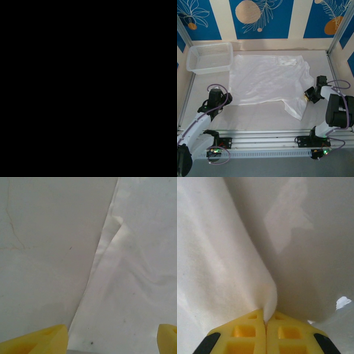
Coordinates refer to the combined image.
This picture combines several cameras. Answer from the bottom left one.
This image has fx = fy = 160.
Question: my fingertips and the shirt located at (162, 257): how far apart?
A. 75 millimeters B. 159 millimeters C. 35 millimeters
Answer: B.

